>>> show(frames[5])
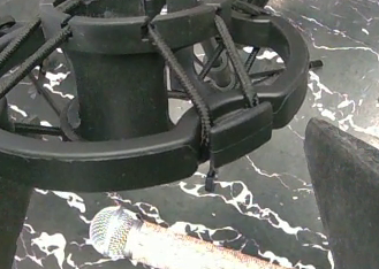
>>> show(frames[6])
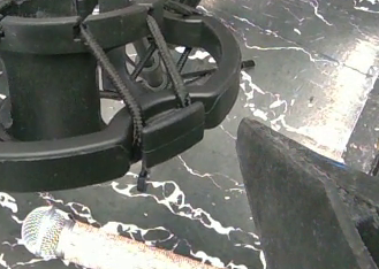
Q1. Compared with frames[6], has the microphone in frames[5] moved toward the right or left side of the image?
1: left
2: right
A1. 2

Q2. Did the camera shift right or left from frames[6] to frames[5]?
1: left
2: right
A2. 1

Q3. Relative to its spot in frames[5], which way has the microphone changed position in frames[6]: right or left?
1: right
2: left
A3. 2

